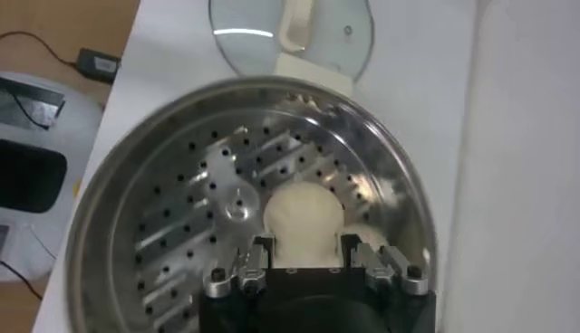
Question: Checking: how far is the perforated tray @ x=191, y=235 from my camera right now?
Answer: Roughly 0.290 m from the viewpoint.

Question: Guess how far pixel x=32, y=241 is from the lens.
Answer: I'd estimate 0.811 m.

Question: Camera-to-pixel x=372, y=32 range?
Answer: Around 0.536 m.

